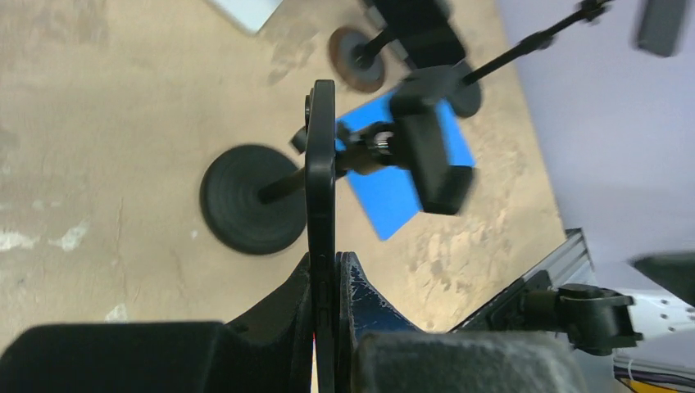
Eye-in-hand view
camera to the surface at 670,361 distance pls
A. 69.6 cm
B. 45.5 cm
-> A
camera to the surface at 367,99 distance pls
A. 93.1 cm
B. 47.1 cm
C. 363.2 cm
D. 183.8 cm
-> B
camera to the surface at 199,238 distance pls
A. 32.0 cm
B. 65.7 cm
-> A
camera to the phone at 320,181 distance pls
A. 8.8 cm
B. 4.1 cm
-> A
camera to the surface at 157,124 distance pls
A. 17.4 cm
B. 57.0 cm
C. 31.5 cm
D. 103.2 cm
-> C
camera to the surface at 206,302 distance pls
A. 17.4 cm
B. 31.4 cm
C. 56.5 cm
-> B
